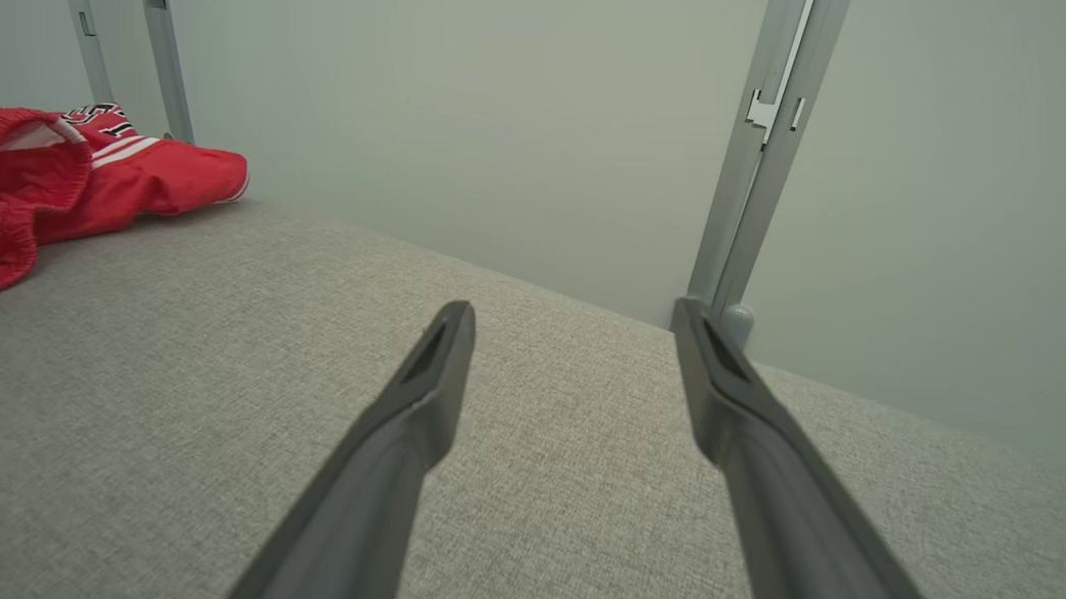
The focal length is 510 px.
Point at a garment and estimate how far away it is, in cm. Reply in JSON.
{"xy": [24, 184], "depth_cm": 30.3}
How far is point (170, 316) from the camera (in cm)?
27.1
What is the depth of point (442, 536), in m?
0.182
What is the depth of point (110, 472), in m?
0.187
